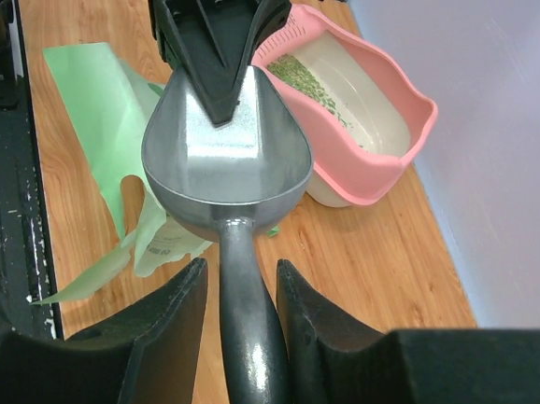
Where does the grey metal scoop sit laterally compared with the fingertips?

0.9 centimetres to the left.

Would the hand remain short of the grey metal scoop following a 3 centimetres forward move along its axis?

Yes.

